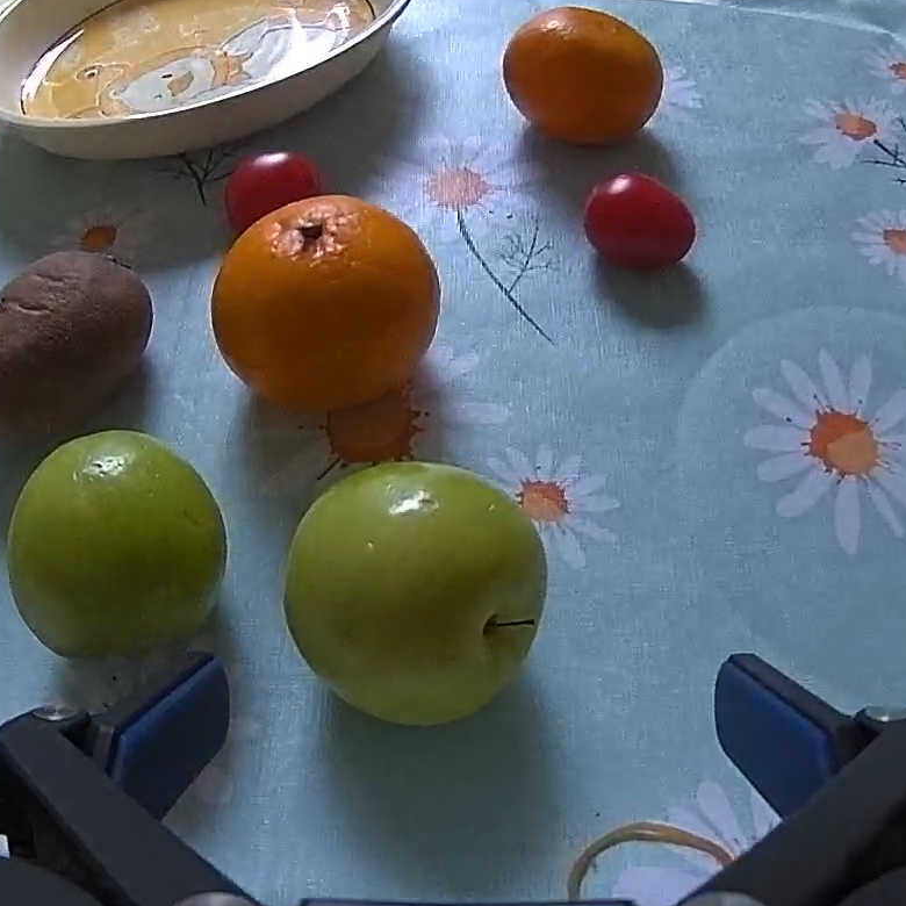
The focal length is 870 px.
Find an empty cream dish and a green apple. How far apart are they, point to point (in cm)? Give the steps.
Empty cream dish: pixel (329, 58), depth ≈ 28.0 cm
Green apple: pixel (414, 587), depth ≈ 16.0 cm
Gap across the image ≈ 16.9 cm
Depth gap = 28.0 - 16.0 = 12.0 cm
Distance = √(gap across the image² + depth gap²) = √(16.9² + 12.0²) = 20.7 cm
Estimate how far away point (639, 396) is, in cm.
24.1
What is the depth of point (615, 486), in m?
0.225
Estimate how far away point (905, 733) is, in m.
0.083
